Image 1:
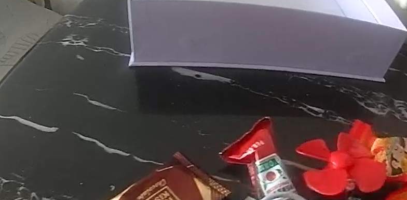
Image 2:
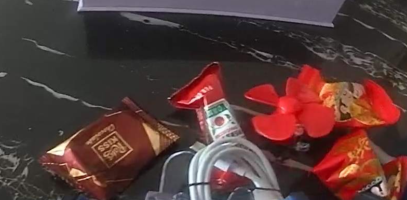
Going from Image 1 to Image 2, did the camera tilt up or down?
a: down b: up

a

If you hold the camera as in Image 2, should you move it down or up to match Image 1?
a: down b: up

b

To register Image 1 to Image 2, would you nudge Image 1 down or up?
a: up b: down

a

